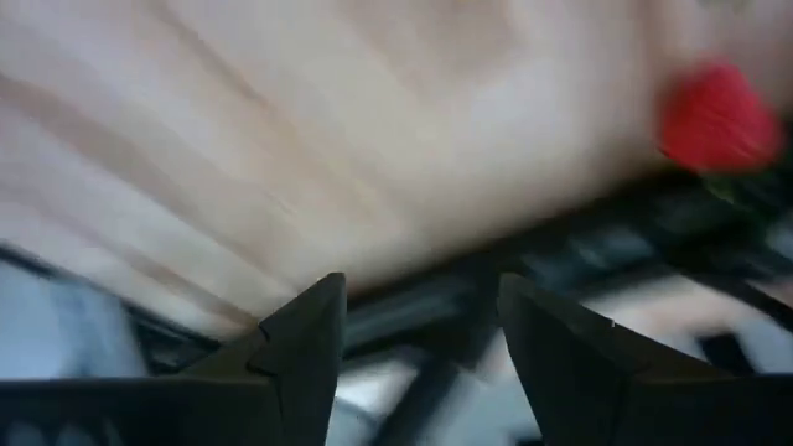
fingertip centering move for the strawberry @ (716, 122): 3.9 in right, 1.6 in up
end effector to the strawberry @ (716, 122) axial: 1.8 in
